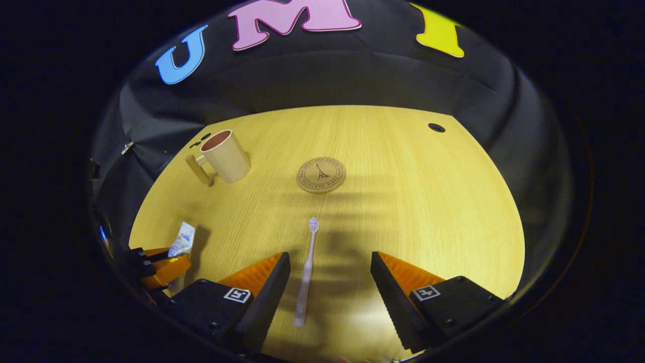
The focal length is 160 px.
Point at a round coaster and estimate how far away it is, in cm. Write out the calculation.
Pixel: (321, 172)
Edges: (297, 175), (345, 175)
Span in the image = 345 − 297 = 48 px
Physical span ≈ 9.2 cm
Distance = focal length × physical span ÷ span in the image = 160 × 9.2 ÷ 48 = 30.7 cm
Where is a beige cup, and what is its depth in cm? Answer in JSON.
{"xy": [222, 153], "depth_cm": 26.0}
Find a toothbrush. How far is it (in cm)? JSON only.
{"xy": [301, 305], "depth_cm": 14.9}
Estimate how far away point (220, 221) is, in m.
0.253
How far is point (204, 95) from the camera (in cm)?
41.3
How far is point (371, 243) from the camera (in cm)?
20.2
